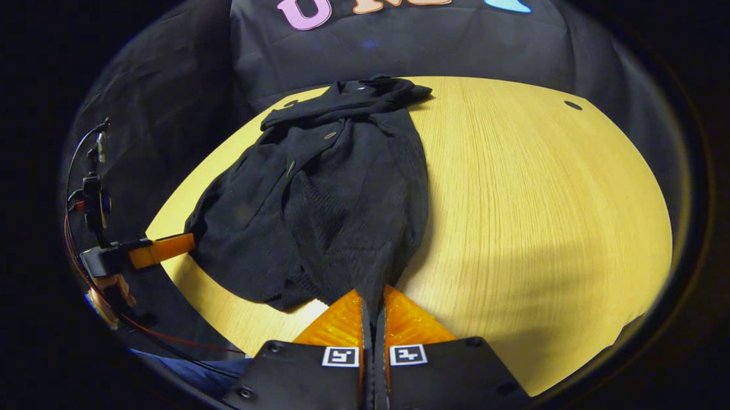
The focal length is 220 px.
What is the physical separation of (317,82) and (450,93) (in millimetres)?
637

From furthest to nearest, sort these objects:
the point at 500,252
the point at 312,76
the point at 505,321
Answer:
1. the point at 312,76
2. the point at 500,252
3. the point at 505,321

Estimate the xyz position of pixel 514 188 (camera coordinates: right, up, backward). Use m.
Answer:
(0.156, 0.022, -0.187)

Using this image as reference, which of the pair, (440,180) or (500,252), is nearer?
(500,252)

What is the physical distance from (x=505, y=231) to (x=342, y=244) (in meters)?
0.145

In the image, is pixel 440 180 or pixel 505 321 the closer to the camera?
pixel 505 321

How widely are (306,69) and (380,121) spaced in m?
0.737

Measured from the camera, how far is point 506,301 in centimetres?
11.9

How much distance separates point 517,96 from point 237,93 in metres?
1.285

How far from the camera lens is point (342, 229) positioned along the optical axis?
0.631 ft

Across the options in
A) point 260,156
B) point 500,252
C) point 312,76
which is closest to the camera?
point 500,252

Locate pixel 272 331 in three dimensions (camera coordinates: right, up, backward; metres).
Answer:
(-0.083, -0.125, -0.145)

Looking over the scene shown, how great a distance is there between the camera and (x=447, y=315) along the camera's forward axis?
128mm

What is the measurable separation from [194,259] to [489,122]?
50.3cm

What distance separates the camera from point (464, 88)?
1.353ft

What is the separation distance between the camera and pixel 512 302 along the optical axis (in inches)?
4.61

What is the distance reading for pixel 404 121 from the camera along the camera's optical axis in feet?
1.003

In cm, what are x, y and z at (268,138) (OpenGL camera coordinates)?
(-18.3, 14.8, -36.8)

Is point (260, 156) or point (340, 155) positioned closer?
point (340, 155)

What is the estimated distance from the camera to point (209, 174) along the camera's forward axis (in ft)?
1.311

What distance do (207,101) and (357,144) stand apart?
1.052m

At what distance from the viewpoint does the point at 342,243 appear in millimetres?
180

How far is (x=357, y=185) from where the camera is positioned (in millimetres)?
232
